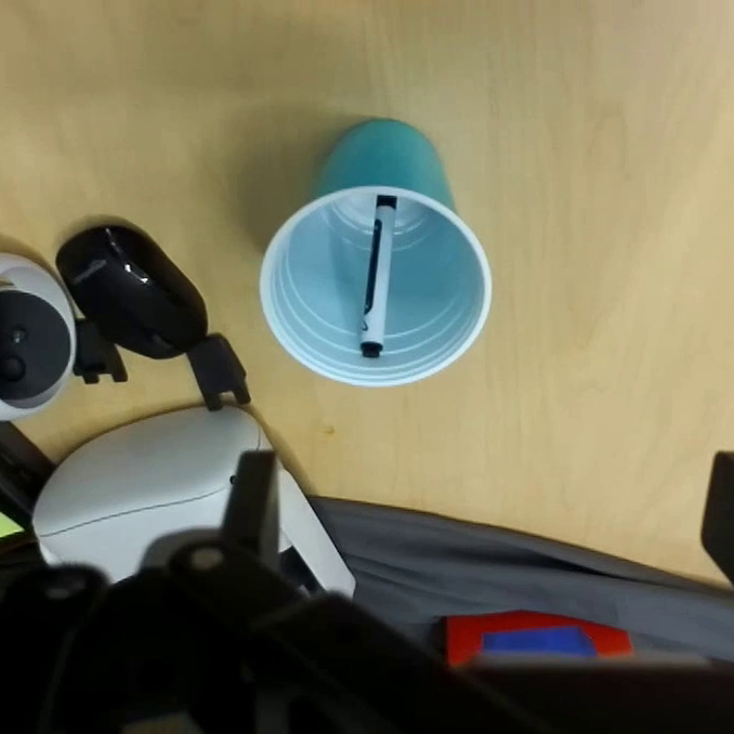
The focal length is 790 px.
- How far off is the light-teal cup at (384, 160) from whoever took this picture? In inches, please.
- 13.8 inches
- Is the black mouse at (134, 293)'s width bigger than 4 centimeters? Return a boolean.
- true
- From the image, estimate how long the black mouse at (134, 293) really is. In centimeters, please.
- 9.0 centimeters
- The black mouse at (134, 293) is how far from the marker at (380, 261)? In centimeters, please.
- 14.6 centimeters
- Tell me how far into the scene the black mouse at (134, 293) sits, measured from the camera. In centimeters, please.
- 43.9 centimeters
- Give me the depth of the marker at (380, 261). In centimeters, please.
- 37.9 centimeters
